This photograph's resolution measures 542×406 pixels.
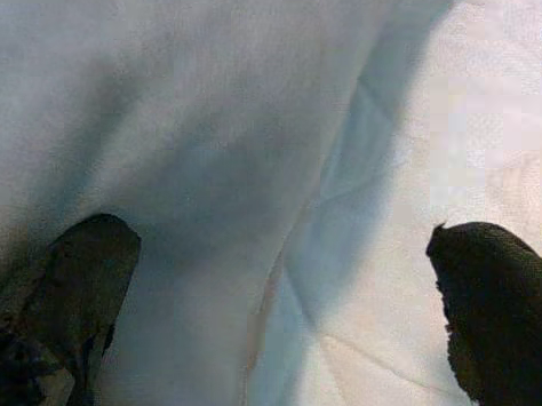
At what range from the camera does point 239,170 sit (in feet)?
0.381

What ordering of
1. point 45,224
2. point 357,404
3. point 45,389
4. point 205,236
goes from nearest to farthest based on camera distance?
point 45,389, point 45,224, point 205,236, point 357,404

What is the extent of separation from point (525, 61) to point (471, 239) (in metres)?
0.220

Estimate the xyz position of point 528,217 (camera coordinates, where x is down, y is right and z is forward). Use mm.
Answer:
(7, 116, 215)

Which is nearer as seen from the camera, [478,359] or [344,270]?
[478,359]

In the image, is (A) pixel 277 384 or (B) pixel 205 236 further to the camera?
(A) pixel 277 384

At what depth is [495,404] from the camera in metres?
0.080

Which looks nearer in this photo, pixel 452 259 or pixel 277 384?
pixel 452 259

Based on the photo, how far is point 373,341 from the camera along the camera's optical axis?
7.69 inches

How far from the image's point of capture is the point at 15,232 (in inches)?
3.10

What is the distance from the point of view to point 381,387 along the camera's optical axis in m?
0.186

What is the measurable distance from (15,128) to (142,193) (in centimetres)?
3.1

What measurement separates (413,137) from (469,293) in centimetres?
17.3

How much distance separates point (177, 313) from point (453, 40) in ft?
0.799

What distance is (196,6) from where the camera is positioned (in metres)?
0.089

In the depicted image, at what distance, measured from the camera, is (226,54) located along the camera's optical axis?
9.7 cm

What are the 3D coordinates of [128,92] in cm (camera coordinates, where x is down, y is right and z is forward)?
(-2.0, -2.6, 8.4)

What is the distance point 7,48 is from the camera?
7.1 centimetres

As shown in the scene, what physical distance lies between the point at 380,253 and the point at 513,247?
5.23 inches

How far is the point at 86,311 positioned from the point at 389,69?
24.8 cm

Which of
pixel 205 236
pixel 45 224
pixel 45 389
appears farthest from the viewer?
pixel 205 236

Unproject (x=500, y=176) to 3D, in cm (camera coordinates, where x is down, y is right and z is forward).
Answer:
(-1.3, 11.0, 22.9)

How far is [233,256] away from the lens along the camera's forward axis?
0.137 m
